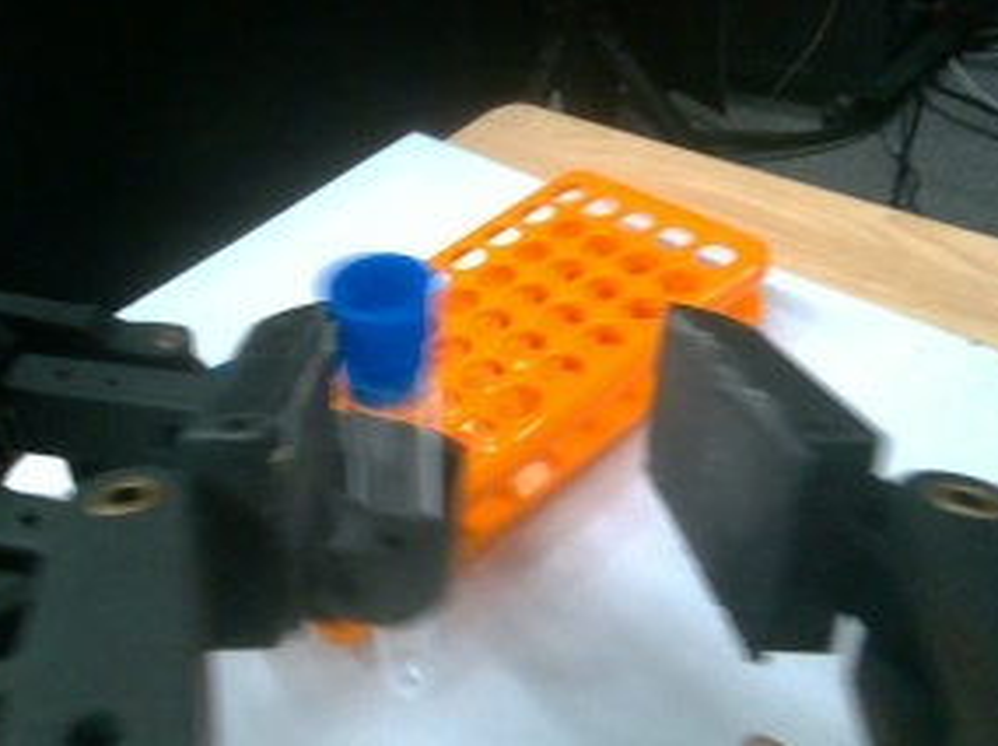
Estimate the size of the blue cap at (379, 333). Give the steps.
True span ≈ 2.3 cm
Edge pixels: (379, 253), (379, 404)
Span in pixels = 404 - 253 = 151 px
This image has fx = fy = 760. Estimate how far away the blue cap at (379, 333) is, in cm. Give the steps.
Distance = focal length * true span / span in pixels = 760 * 2.3 / 151 = 11.6 cm
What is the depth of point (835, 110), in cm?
150.2
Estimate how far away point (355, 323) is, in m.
0.102
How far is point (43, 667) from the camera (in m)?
0.049
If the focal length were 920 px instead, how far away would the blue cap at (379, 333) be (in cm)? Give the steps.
Distance = focal length * true span / span in pixels = 920 * 2.3 / 151 = 14.0 cm
